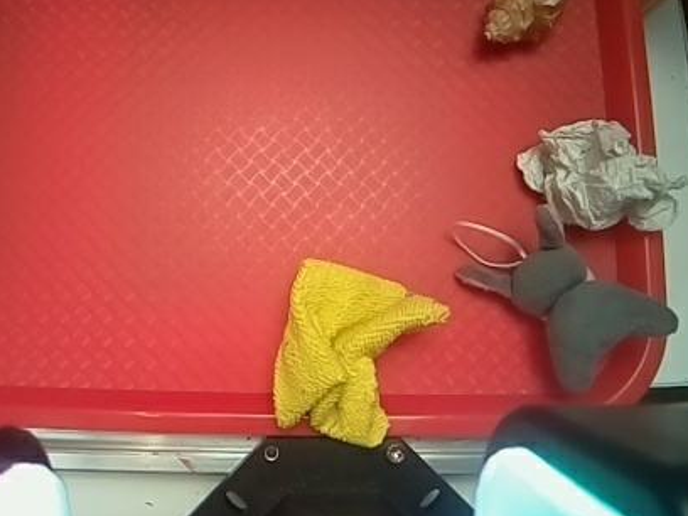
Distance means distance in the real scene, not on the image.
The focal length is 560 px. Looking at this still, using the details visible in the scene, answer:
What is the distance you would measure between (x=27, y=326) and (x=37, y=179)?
76mm

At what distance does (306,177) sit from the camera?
28.7 cm

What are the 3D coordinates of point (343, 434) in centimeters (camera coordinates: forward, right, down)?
(25.3, 0.0, 8.0)

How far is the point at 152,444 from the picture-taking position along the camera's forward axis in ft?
0.865

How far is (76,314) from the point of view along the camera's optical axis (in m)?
0.264

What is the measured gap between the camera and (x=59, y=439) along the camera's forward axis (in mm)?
257

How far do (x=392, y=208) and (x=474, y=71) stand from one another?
0.087 m

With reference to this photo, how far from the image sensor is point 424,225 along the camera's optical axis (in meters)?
0.293

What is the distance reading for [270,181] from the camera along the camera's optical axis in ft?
0.933

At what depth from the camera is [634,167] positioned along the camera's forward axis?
0.841ft

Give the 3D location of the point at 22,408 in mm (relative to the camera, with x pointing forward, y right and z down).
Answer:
(249, -155, 74)

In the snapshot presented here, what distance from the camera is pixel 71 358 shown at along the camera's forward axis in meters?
0.262

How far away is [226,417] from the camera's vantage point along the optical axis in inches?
10.21

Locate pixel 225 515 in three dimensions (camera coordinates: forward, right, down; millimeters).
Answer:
(248, -53, 118)

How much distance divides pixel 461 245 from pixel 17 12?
268 mm

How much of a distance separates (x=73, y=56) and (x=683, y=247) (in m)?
0.342

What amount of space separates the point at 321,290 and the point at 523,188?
12.2 cm

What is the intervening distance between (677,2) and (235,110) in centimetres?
26.5
